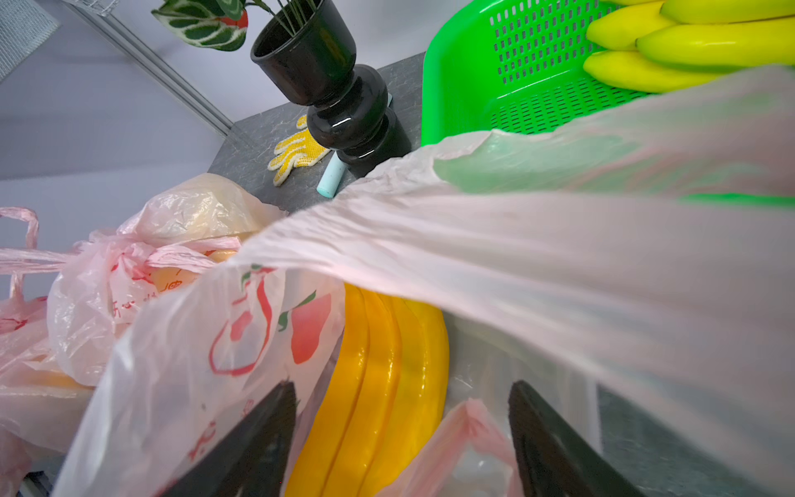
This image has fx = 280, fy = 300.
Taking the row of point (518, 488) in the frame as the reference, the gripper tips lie above it.
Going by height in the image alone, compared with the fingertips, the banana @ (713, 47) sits higher.
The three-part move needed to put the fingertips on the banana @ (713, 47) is 219 millimeters to the right, 115 millimeters up and 171 millimeters forward.
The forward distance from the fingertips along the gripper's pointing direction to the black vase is 226 millimeters.
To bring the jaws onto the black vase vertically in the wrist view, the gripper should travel 110 millimeters up.
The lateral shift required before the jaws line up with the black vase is 85 millimeters to the left.
